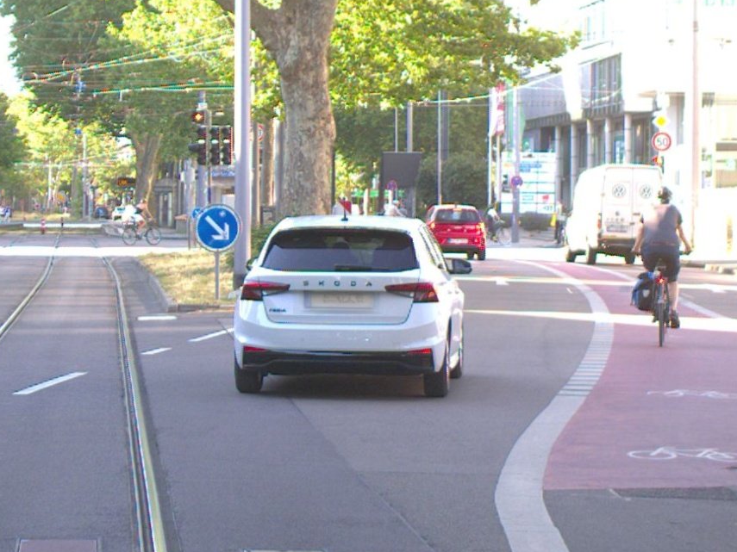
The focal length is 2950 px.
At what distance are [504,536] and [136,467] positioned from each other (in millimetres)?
3767

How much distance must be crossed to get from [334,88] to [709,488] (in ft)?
123

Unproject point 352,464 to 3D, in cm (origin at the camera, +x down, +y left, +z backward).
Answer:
(111, 9, -1764)

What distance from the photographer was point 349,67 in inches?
2132

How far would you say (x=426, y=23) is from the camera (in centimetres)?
6016

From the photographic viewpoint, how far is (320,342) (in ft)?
74.4

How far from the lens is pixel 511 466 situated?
17.9 m

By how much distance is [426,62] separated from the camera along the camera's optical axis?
62119 millimetres

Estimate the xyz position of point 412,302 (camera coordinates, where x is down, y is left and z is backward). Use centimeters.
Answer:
(20, -33, -2273)

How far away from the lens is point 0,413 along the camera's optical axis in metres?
21.2

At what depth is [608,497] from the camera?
52.4 feet

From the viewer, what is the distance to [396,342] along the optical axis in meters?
22.6

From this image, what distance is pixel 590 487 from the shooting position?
1651 centimetres

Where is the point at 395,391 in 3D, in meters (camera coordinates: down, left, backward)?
(0.94, -0.22, -24.10)
